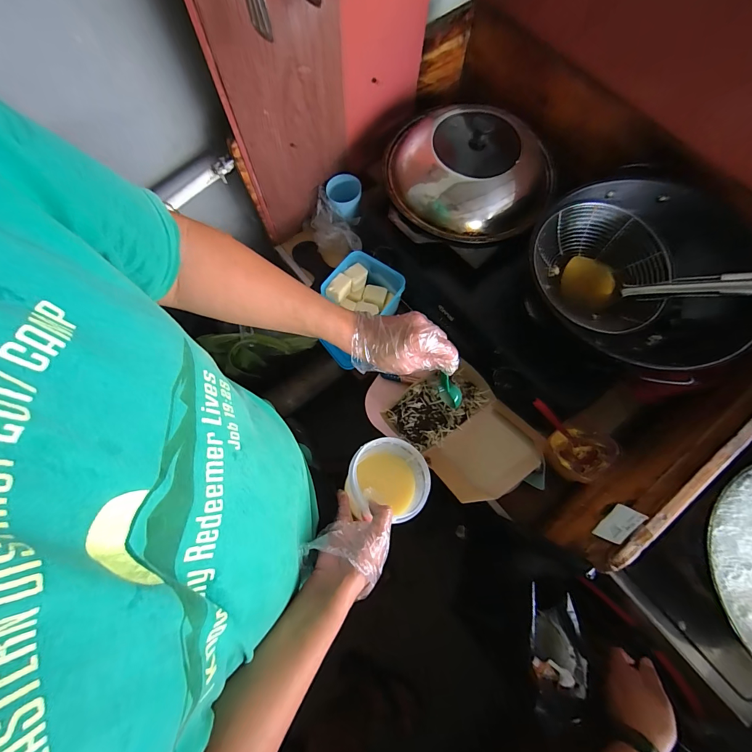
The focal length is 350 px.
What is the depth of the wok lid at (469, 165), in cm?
64.4
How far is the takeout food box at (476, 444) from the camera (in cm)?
62.4
